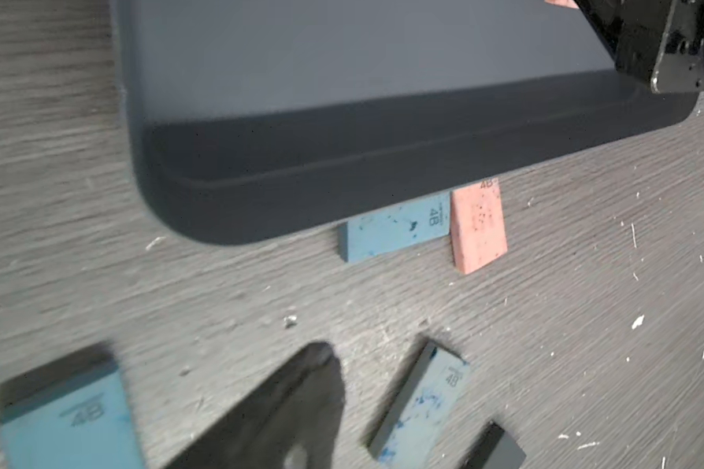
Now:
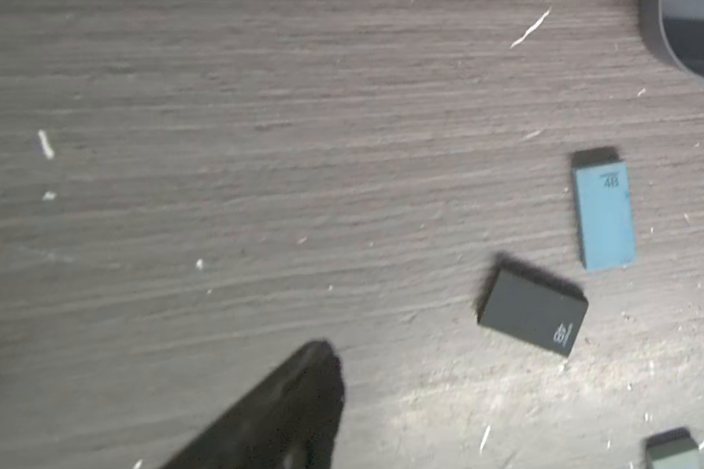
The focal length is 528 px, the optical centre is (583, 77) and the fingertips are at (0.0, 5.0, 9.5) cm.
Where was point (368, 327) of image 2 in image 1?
out of view
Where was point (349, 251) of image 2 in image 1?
out of view
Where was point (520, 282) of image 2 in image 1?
out of view
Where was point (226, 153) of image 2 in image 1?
out of view
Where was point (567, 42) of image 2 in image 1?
out of view
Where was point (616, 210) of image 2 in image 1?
[105, 449]
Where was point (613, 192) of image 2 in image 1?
[94, 427]
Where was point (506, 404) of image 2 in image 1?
out of view
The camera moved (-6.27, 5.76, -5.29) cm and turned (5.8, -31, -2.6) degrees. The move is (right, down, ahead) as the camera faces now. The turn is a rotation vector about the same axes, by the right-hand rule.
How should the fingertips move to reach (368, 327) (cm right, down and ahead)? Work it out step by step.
Match in image 1: out of view, so can't triangulate
Depth by eye: about 22.5 cm
Right of the camera: about -9.2 cm
Down from the camera: about 10.0 cm
Offset = (right, down, depth) - fingertips = (-9.2, 10.0, 22.5) - (0.0, 5.0, 9.5) = (-9.2, 5.0, 13.0) cm
Would the fingertips close on that exact spot? no
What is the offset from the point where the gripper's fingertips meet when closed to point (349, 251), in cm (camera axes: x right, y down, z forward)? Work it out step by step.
Match in image 1: out of view, so can't triangulate
Depth by eye: about 22.4 cm
Right of the camera: about -10.0 cm
Down from the camera: about 6.9 cm
Offset = (right, down, depth) - fingertips = (-10.0, 6.9, 22.4) - (0.0, 5.0, 9.5) = (-10.0, 1.9, 12.9) cm
Would the fingertips close on that exact spot? no
